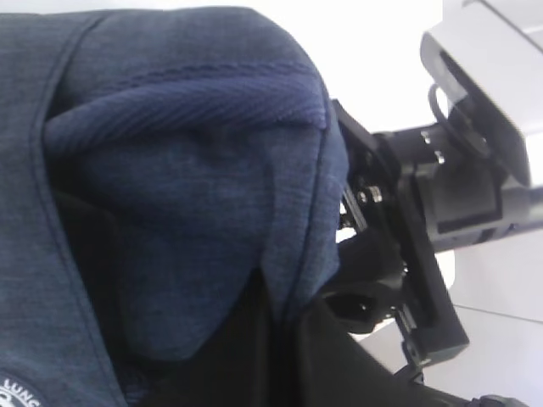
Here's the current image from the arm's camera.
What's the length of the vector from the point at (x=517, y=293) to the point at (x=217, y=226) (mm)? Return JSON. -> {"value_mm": 1118}
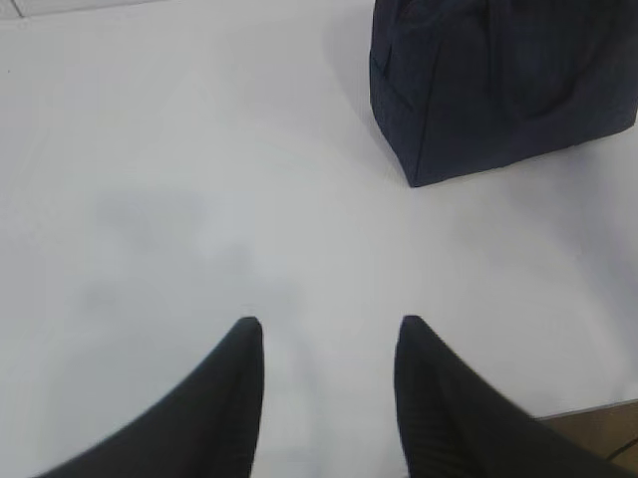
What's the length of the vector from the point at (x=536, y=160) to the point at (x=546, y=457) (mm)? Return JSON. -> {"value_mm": 441}
